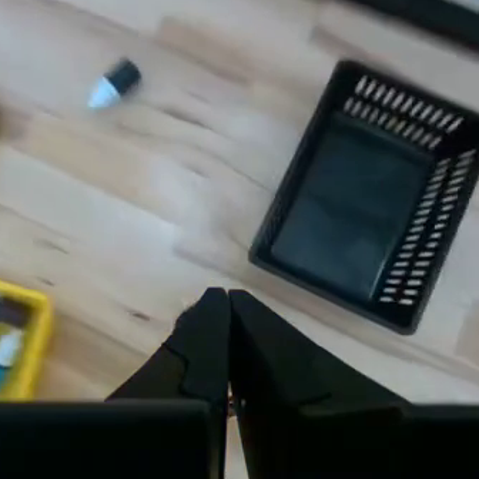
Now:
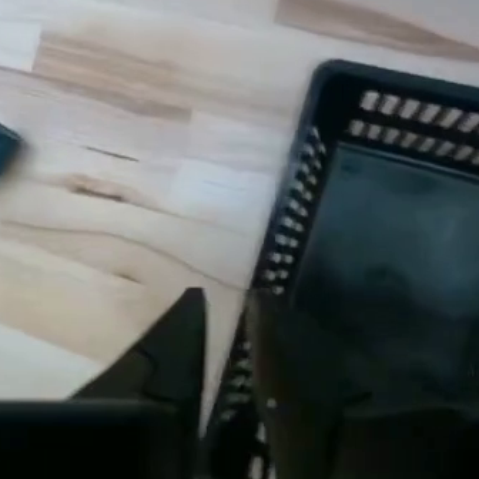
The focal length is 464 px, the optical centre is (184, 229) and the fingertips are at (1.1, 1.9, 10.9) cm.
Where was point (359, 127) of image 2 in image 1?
[350, 103]
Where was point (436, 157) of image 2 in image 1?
[386, 129]
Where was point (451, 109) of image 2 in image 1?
[400, 93]
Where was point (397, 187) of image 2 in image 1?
[360, 143]
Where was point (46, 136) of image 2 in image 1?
[157, 78]
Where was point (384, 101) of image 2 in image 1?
[368, 86]
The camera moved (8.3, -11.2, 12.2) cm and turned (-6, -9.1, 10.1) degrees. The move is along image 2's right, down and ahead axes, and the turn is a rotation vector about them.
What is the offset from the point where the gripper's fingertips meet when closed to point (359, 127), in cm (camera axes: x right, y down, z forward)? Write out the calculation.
In image 1: (350, 103)
Lens distortion: small
With the camera's turn undone = (350, 103) rotated by (6, 9.1, -10.1) degrees = (414, 0)
Shift in y = 0 - 127 = -127 px
Pixels from centre = 0 - 229 = -229 px
Depth = (focal length · move down - pixels from centre · move ahead) / shift = (464 · (-11.2) - (-229) · 12.2) / (-127) = (-5196.8 - (-2793.8)) / (-127) = -2403 / (-127) = 18.9 cm
Right of the camera = (x - centre x) · depth / focal length = (359 - 184) · 18.9 / 464 = 7.1 cm
Down from the camera = (y - centre y) · depth / focal length = (127 - 229) · 18.9 / 464 = -4.2 cm
From the fingertips = (right, down, depth) - fingertips = (7.1, -4.2, 18.9) - (1.1, 1.9, 10.9) = (6.0, -6.1, 8.0) cm
Between the fingers? no
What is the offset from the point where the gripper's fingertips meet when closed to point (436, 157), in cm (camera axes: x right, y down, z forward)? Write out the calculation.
In image 1: (386, 129)
Lens distortion: small
With the camera's turn undone = (386, 129) rotated by (6, 9.1, -10.1) degrees = (461, 20)
Shift in y = 20 - 157 = -137 px
Pixels from centre = 20 - 229 = -209 px
Depth = (focal length · move down - pixels from centre · move ahead) / shift = (464 · (-11.2) - (-209) · 12.2) / (-137) = (-5196.8 - (-2549.8)) / (-137) = -2647 / (-137) = 19.3 cm
Right of the camera = (x - centre x) · depth / focal length = (436 - 184) · 19.3 / 464 = 10.5 cm
Down from the camera = (y - centre y) · depth / focal length = (157 - 229) · 19.3 / 464 = -3.0 cm
From the fingertips = (right, down, depth) - fingertips = (10.5, -3.0, 19.3) - (1.1, 1.9, 10.9) = (9.4, -4.9, 8.4) cm
Between the fingers? no
